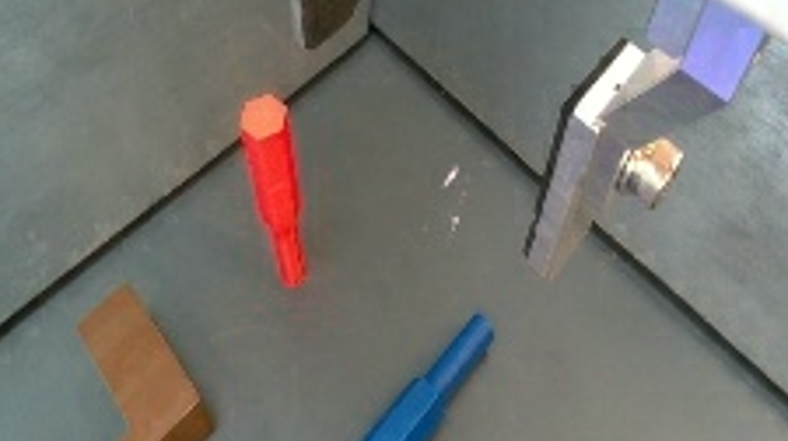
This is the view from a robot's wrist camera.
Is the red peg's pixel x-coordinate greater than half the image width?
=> No
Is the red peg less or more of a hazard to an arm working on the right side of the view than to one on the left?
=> Less
